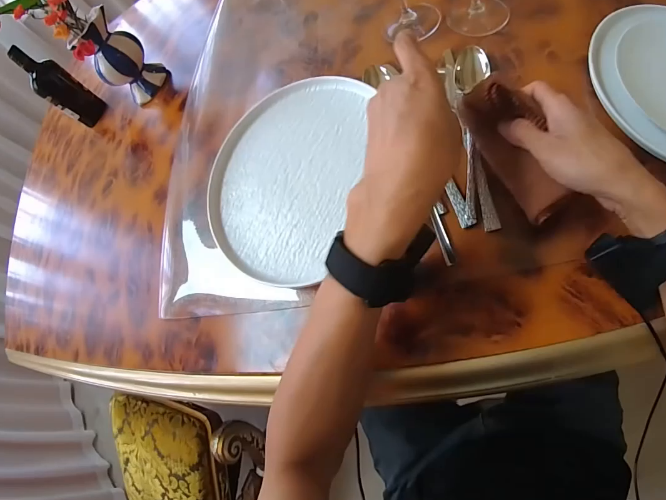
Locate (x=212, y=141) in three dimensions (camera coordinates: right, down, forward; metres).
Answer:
(-0.176, -0.145, 0.508)

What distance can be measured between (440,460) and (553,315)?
1.085ft

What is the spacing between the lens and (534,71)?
1.103 feet

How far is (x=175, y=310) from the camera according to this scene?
0.47 metres

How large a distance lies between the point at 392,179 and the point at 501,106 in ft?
0.38

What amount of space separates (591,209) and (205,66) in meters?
0.62

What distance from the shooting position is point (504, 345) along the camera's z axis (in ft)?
0.98

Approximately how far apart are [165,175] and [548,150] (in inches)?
20.52

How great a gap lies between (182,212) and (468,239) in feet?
1.26

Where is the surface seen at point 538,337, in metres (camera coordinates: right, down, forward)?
(0.169, 0.078, 0.286)

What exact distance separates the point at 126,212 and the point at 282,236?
351 mm

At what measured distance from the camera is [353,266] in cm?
24.6

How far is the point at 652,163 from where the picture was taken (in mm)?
261

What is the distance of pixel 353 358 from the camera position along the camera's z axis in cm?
25.9

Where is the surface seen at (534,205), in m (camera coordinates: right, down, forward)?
(0.151, -0.033, 0.261)

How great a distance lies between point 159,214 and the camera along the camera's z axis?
52.9 cm

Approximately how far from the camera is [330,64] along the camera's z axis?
0.46 metres

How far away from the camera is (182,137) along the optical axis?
1.831ft
